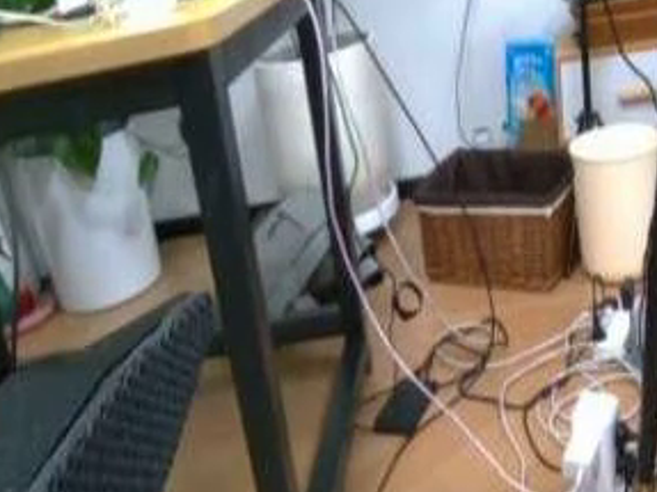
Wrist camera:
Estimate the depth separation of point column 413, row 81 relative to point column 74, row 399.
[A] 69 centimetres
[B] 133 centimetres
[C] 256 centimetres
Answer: [C] 256 centimetres
